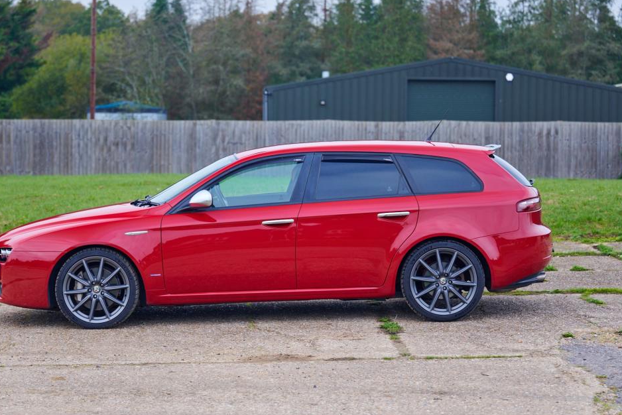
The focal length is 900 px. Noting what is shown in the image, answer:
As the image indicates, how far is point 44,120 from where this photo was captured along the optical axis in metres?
29.3

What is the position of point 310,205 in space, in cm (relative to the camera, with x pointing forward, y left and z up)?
(764, 0, 2)

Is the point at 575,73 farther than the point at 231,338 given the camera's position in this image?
Yes

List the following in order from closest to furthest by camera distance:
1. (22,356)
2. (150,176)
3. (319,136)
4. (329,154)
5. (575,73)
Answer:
(22,356) → (329,154) → (150,176) → (319,136) → (575,73)

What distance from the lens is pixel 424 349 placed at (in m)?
6.70

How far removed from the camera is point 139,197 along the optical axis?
52.8ft

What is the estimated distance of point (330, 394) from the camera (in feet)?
18.0

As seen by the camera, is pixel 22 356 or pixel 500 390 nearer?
pixel 500 390

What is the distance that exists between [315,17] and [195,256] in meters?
63.3

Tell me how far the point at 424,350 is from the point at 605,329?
5.42 ft

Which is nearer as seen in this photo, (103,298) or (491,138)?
(103,298)

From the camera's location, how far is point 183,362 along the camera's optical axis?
6.39 m

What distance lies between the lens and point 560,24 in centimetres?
6009

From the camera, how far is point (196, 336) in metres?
7.27

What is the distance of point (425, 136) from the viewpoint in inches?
1081

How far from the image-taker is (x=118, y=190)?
17537 millimetres

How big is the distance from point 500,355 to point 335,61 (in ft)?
189

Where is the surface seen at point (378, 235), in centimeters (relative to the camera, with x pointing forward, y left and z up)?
(762, -57, -24)

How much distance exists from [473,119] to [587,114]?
428cm

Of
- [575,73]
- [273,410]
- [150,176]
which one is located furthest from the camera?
[575,73]

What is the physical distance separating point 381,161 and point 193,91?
5296cm

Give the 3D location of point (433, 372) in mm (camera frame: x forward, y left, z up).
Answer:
(5989, -806, -1092)

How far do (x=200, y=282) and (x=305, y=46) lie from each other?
57093 mm
